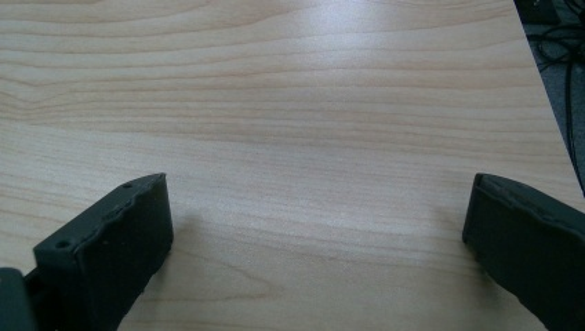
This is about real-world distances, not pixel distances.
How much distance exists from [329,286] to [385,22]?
0.398ft

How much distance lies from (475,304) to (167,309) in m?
0.091

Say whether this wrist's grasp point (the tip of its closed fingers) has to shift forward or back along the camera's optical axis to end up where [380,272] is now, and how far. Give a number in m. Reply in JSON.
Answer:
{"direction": "back", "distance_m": 0.020}

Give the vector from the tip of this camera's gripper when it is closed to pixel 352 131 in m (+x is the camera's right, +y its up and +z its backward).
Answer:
(0.014, 0.019, -0.003)

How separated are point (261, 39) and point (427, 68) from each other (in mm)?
75

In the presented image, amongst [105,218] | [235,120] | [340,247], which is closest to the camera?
[105,218]

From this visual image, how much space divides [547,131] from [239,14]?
14.1 centimetres

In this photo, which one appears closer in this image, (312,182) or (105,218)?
(105,218)

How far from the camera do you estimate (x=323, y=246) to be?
96mm

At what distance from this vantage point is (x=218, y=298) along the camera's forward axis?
0.089 meters

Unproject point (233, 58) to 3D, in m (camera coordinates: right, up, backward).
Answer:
(-0.026, 0.047, -0.132)

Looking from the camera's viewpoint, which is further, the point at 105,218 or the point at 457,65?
the point at 457,65

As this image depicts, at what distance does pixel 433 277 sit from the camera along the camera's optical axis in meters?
0.091

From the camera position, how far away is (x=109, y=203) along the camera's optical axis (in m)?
0.067

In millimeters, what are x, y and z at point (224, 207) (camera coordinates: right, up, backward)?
(-23, -14, -102)

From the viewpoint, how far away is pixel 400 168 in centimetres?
10.8

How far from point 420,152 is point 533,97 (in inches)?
2.28

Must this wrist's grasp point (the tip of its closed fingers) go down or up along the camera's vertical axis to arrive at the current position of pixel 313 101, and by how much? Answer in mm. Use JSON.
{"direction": "up", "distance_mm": 32}

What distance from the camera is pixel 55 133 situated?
11.5 centimetres

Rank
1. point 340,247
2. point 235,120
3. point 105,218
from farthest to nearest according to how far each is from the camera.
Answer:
point 235,120, point 340,247, point 105,218

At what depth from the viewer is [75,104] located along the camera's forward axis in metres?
0.121

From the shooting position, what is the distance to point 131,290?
0.219 ft

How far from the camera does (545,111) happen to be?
0.119m

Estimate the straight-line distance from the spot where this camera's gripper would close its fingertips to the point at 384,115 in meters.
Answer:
0.039

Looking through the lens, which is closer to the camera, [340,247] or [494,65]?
[340,247]

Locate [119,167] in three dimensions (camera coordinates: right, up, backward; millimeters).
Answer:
(-63, -1, -108)

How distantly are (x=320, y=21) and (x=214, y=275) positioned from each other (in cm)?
12.0
